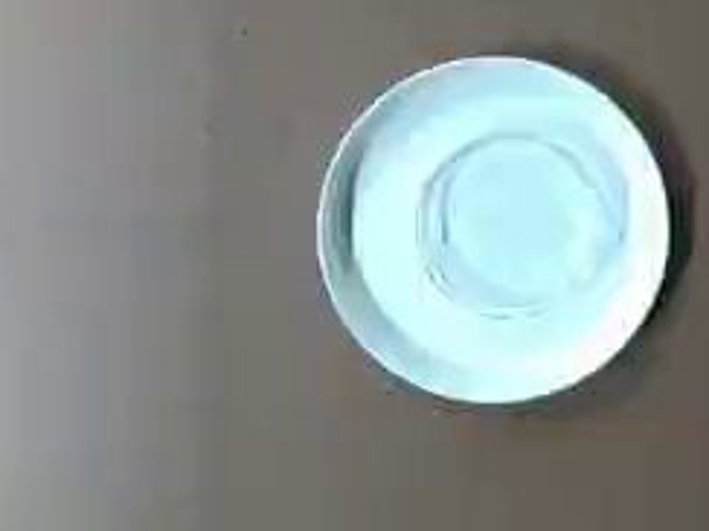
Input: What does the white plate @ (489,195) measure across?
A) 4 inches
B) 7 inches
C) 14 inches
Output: B) 7 inches
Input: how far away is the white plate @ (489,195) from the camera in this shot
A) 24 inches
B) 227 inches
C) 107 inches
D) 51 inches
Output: A) 24 inches
